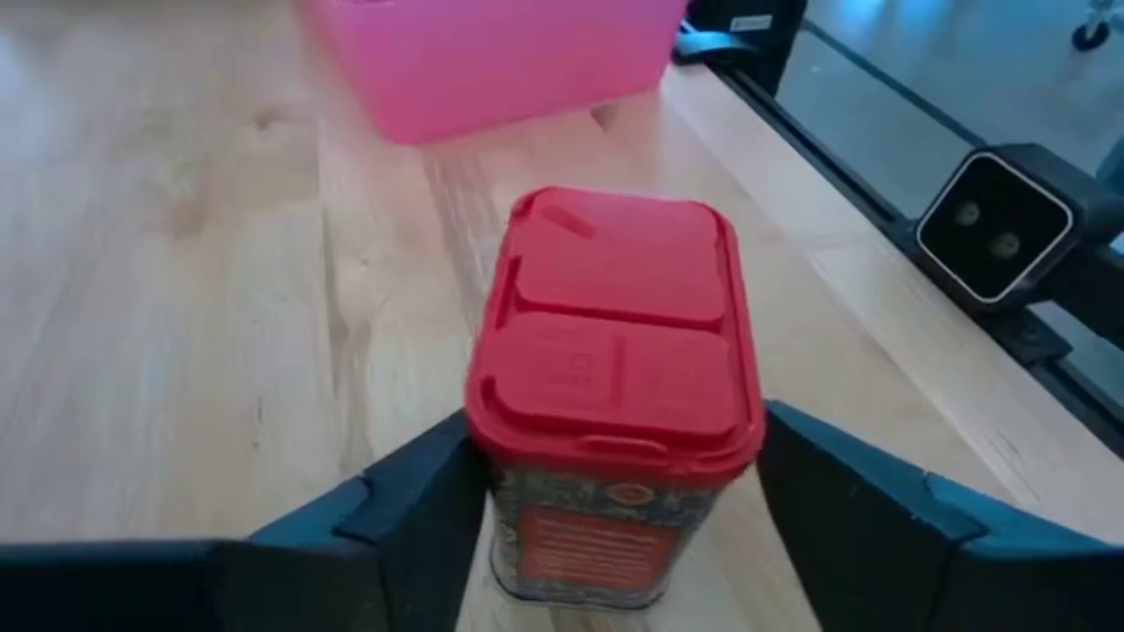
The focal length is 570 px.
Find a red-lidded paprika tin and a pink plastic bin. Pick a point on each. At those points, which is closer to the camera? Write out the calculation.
Red-lidded paprika tin: at (615, 392), depth ≈ 8.4 cm
Pink plastic bin: at (459, 64), depth ≈ 25.2 cm
Comparison: 8.4 < 25.2
Answer: red-lidded paprika tin
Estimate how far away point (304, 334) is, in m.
0.194
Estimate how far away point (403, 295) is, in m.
0.208
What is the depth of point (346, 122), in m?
0.286
